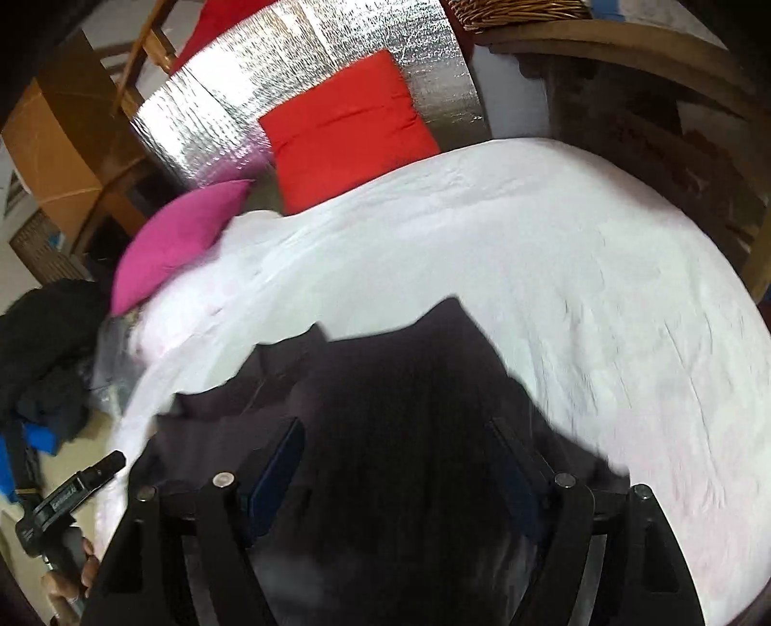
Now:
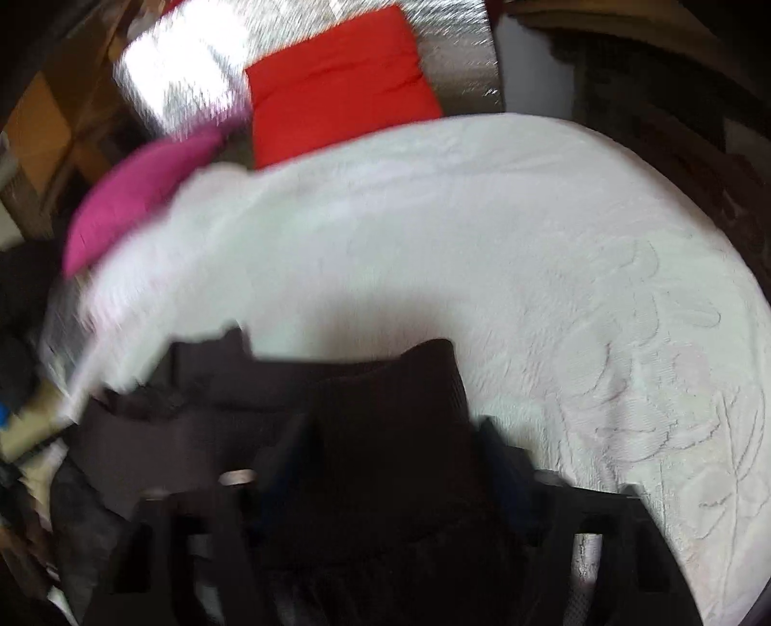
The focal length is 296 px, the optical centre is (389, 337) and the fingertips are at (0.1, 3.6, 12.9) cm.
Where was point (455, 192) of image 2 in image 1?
[461, 219]
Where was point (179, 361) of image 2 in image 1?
[266, 357]
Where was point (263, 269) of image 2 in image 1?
[319, 289]
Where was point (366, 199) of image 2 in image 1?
[393, 230]
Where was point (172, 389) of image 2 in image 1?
[263, 378]
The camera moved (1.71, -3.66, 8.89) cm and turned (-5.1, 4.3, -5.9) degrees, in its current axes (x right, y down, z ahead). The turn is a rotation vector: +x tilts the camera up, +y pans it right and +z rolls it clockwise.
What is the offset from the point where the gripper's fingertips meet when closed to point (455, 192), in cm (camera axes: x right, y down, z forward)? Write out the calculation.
In image 1: (461, 219)
Lens distortion: too large to triangulate
Estimated depth ≈ 23.0 cm
Right of the camera ≈ 5.7 cm
Down from the camera ≈ -12.5 cm
Offset = (right, down, depth) − fingertips = (5.7, -12.5, 23.0) − (0.1, 3.6, 12.9) = (5.6, -16.1, 10.1) cm
If I closed now, would that point be between the fingertips? no
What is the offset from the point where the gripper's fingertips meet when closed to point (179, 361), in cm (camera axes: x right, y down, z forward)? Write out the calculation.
In image 1: (266, 357)
Lens distortion: too large to triangulate
Estimated depth ≈ 18.6 cm
Right of the camera ≈ -16.3 cm
Down from the camera ≈ 1.9 cm
Offset = (right, down, depth) − fingertips = (-16.3, 1.9, 18.6) − (0.1, 3.6, 12.9) = (-16.4, -1.7, 5.7) cm
If I closed now, would that point be between the fingertips? no
